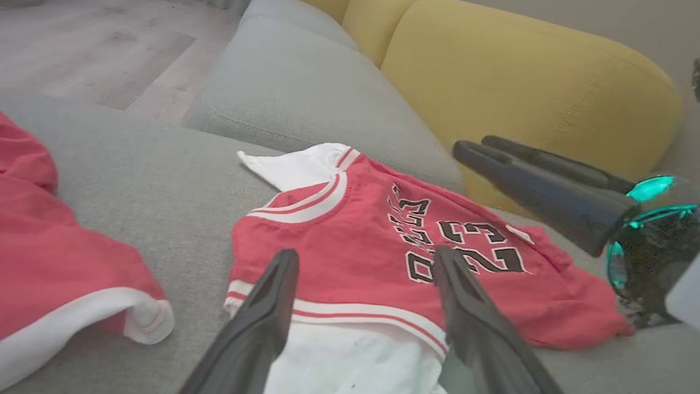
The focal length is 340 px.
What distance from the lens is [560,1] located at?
3.578 ft

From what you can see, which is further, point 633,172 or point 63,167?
point 633,172

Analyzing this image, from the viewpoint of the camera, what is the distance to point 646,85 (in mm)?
596

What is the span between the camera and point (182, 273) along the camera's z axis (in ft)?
0.73

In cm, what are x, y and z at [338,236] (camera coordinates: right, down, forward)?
(-0.9, 3.2, 27.7)

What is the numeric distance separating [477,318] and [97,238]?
0.22 metres

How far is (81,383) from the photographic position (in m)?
0.15

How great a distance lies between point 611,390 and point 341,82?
0.79 metres

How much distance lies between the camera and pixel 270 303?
0.08 metres

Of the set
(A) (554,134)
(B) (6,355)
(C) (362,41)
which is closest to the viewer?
(B) (6,355)

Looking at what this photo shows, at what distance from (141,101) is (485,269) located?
4.253 feet

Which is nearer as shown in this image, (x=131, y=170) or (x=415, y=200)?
(x=131, y=170)

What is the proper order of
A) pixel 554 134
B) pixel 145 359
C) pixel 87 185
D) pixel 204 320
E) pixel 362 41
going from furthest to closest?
pixel 362 41 → pixel 554 134 → pixel 87 185 → pixel 204 320 → pixel 145 359

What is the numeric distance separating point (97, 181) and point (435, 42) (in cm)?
110.1

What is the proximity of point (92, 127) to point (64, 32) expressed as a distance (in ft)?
5.34

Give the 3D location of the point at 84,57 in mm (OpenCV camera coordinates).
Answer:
(-1024, -540, 1369)

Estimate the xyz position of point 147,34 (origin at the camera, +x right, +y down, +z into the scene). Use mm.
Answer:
(-1051, -843, 1863)

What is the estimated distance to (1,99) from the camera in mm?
340

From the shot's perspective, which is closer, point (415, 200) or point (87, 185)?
point (87, 185)

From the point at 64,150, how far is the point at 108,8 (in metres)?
2.30

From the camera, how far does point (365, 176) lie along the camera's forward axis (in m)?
0.33

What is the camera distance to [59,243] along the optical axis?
0.591 ft

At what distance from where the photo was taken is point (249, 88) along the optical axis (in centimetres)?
64.7
